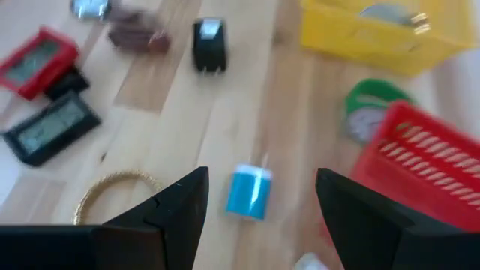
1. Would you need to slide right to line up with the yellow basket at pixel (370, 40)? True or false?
true
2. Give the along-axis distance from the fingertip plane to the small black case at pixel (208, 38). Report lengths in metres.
approx. 0.138 metres
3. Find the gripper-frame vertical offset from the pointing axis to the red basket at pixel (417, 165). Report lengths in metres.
down by 0.037 metres
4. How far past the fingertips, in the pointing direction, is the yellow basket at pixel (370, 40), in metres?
approx. 0.147 metres
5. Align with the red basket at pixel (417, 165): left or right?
right
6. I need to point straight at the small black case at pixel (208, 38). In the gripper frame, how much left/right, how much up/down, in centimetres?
left by 3.8 centimetres; up by 6.1 centimetres
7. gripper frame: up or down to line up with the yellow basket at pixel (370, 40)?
up
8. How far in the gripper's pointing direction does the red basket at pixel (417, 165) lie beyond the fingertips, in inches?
approx. 3.2 inches
